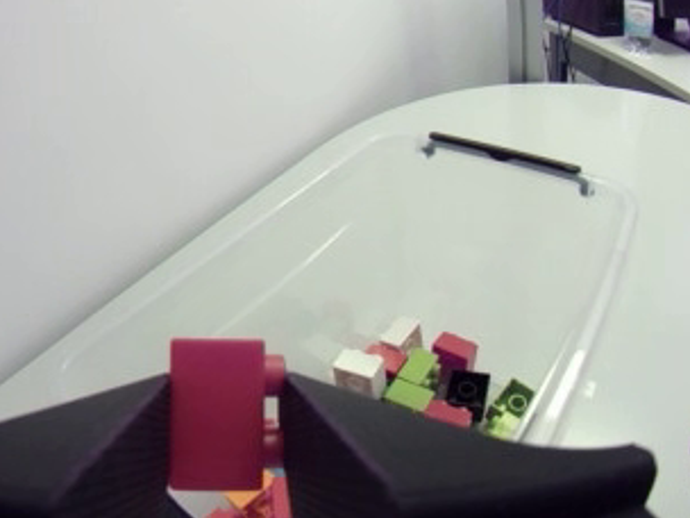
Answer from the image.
farther from camera: the point at [400, 385] than the point at [366, 410]?
Answer: yes
Estimate depth: the point at [307, 67].
Answer: approximately 726 millimeters
Distance of the point at [480, 67] from the lens?
Answer: approximately 1292 millimeters
How far is it from the point at [307, 67] over to the point at [616, 332]?
Answer: approximately 551 millimeters
Check whether the distance from the camera to the point at [616, 332] exceeds 640 millimeters.
Answer: no
